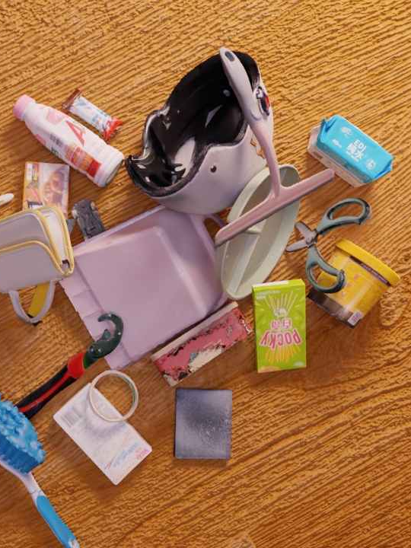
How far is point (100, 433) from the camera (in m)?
1.161
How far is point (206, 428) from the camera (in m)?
1.179
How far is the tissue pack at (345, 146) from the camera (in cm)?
116.9
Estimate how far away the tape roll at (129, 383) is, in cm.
116.5
